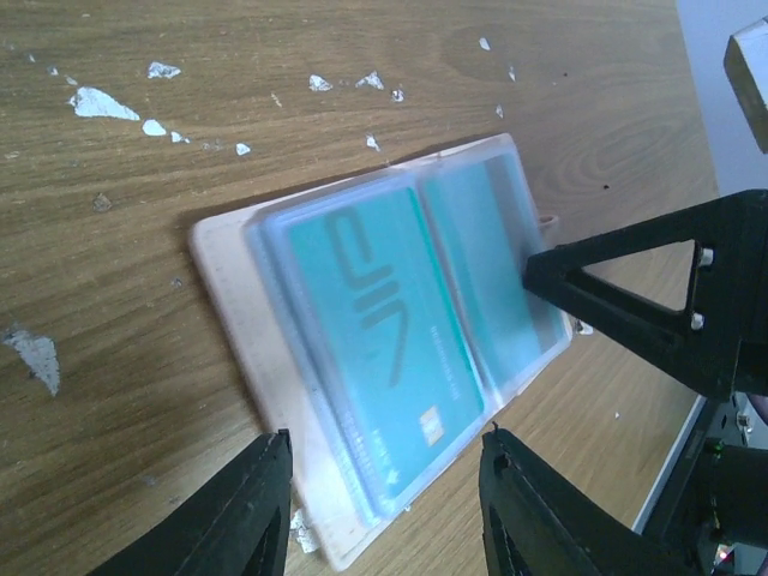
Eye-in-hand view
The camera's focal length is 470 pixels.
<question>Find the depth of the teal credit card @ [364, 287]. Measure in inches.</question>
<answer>5.7 in</answer>
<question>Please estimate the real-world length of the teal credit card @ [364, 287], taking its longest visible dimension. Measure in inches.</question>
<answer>3.9 in</answer>
